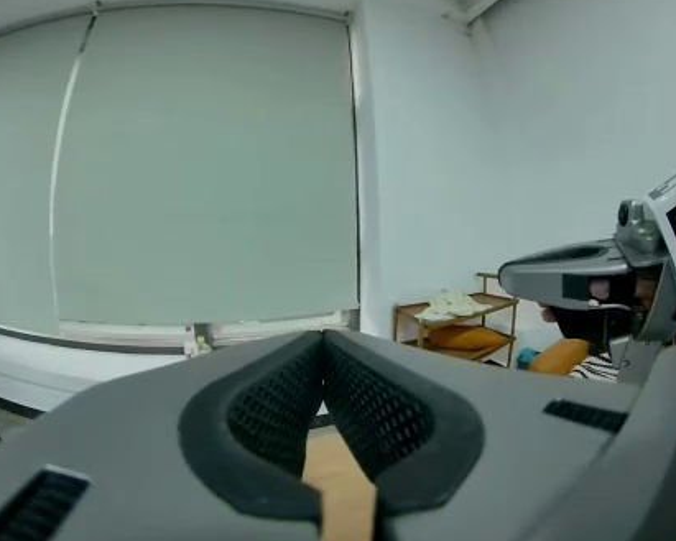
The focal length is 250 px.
The point at (338, 69) lies at roughly 1.3 m from the camera.
Seen from the camera, the point at (435, 127) lies at a depth of 1.4 m.
From the viewpoint of this photo, the point at (453, 7) is 1.2 m away.
The range from the camera to the point at (400, 60) is 1.3 m.
In this image, the depth of the point at (453, 168) is roughly 1.5 m.
The point at (453, 168) lies at a distance from the point at (435, 127) of about 0.3 m.
